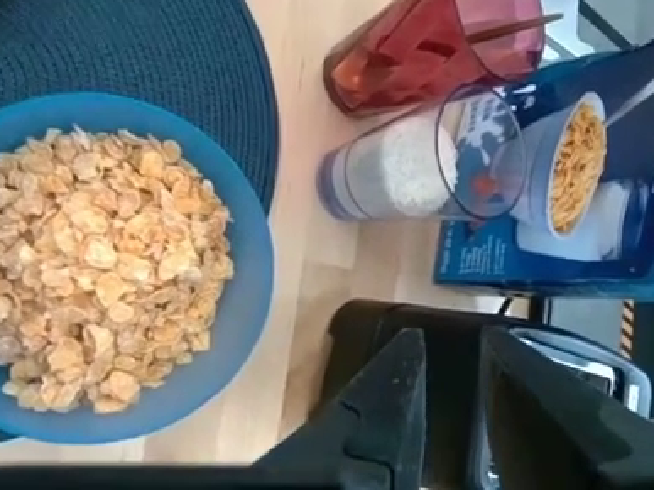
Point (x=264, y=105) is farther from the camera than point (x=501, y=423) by 13.0 inches.
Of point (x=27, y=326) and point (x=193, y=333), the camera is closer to point (x=27, y=326).
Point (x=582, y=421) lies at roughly 2.5 inches from the camera.
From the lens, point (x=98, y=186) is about 12.5 inches away.
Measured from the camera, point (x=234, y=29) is 16.4 inches away.
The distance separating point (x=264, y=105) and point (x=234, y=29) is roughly 2.2 inches.
